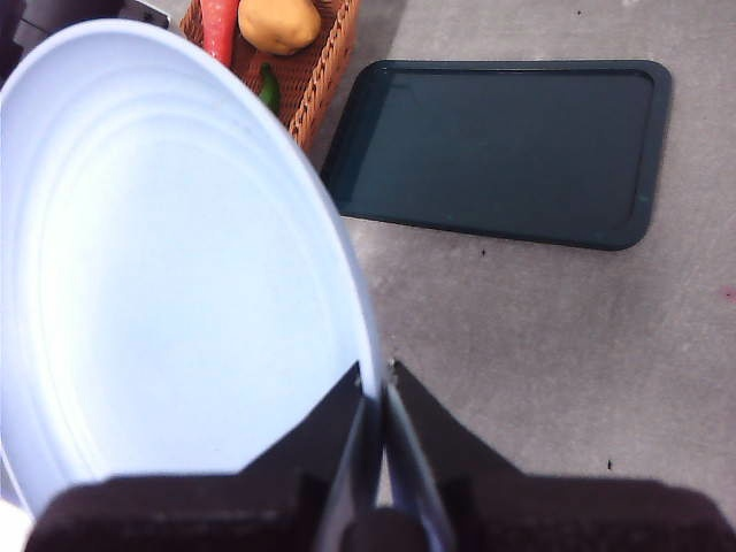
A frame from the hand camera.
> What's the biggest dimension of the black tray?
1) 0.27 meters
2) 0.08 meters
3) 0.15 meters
1
